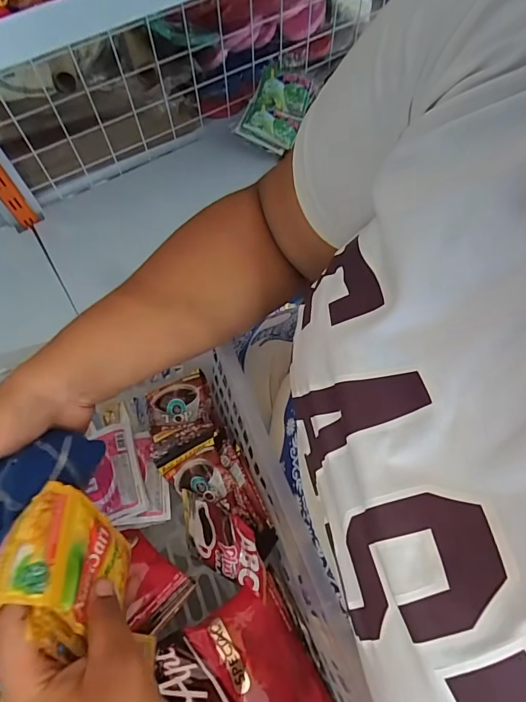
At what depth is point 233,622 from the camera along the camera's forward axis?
0.374m

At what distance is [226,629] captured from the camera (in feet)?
1.215

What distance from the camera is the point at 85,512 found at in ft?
0.922

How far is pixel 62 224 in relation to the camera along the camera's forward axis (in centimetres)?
86.5

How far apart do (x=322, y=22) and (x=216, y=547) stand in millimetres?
1006

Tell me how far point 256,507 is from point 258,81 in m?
0.822

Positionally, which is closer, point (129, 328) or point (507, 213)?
point (507, 213)

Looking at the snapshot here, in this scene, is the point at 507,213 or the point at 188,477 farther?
the point at 188,477

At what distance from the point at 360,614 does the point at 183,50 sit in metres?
0.878

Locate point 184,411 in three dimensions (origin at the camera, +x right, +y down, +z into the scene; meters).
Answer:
(-0.087, 0.066, 0.469)

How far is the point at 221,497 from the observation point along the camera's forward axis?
1.350 feet

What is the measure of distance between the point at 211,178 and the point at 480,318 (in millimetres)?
885

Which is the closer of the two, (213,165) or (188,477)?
(188,477)

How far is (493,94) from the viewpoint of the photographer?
0.163 metres

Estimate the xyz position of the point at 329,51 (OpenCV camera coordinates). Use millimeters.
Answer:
(142, -645, 917)

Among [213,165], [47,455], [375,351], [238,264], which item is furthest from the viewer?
[213,165]

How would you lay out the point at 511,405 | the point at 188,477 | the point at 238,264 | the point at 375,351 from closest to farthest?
the point at 511,405 < the point at 375,351 < the point at 238,264 < the point at 188,477

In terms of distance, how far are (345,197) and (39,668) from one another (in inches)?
12.38

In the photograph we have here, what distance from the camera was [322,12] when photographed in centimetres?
87.0

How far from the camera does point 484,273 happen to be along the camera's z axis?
0.172 m

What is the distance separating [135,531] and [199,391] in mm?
153

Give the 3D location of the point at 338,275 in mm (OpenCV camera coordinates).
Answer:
(42, -42, 237)

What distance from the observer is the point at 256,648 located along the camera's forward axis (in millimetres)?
362
